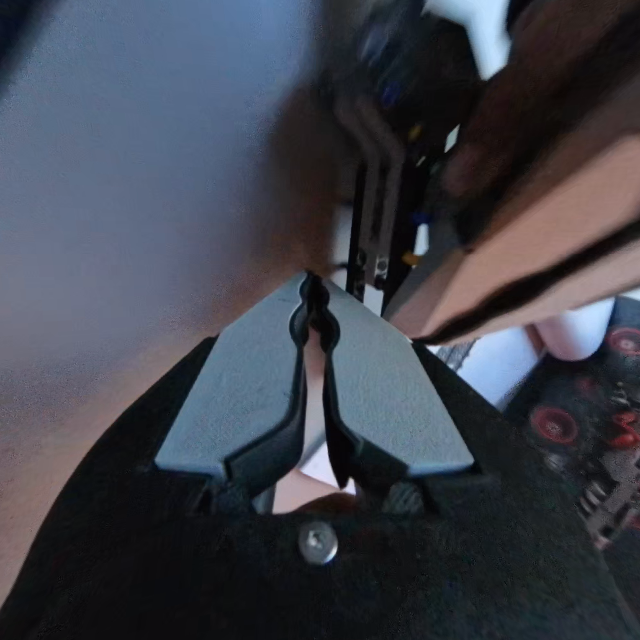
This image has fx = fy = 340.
Prompt: Between the point at x=468, y=82 and the point at x=297, y=184, which is further from where the shot was taken?
Response: the point at x=297, y=184

Prompt: distance from camera to the point at x=296, y=314?
Response: approximately 10.8 cm

Prompt: Need depth of the point at x=140, y=304 from the camera.
Response: approximately 15.0 cm

Prompt: If you stretched a string from the point at x=508, y=589 straight to the point at x=297, y=184, how long would it be?
Response: approximately 15.3 cm

Prompt: So how far away from us is the point at x=65, y=335 in this picture?
Response: approximately 14.3 cm

